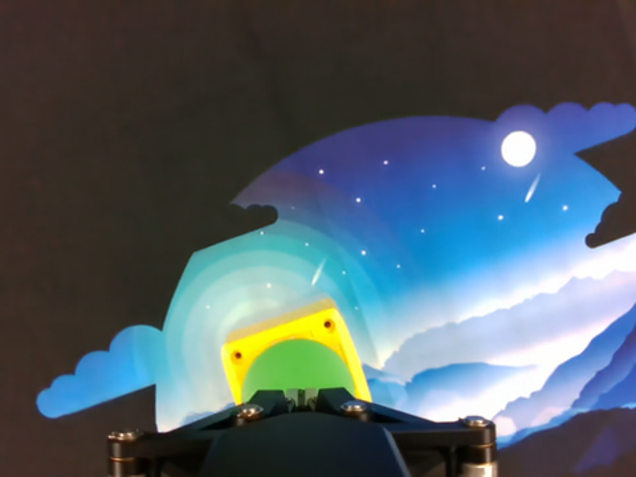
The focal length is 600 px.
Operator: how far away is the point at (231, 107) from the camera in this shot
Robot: 0.383m
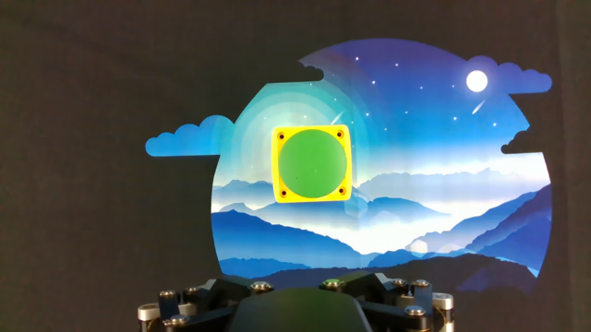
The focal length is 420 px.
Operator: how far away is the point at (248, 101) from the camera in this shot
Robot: 0.440m
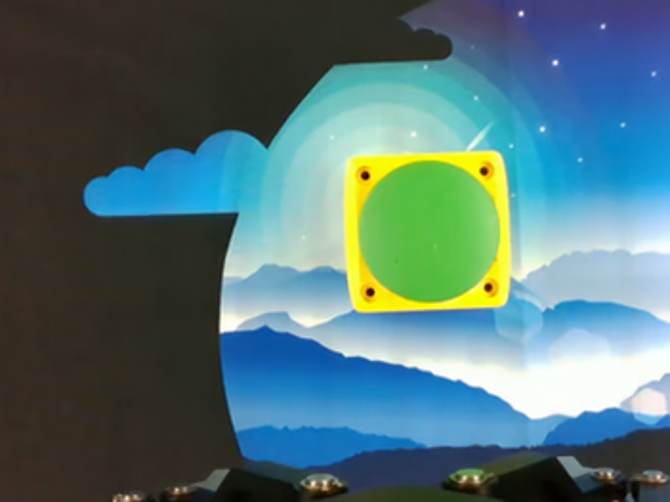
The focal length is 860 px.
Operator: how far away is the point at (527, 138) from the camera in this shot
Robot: 0.436m
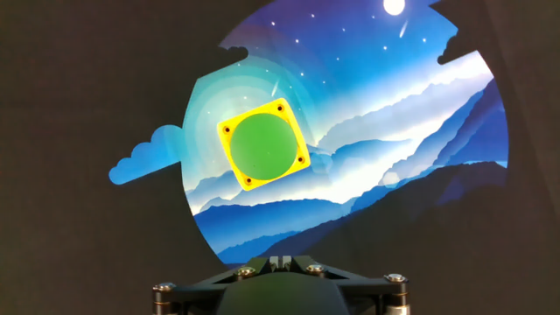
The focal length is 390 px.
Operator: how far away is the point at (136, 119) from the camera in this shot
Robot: 0.423m
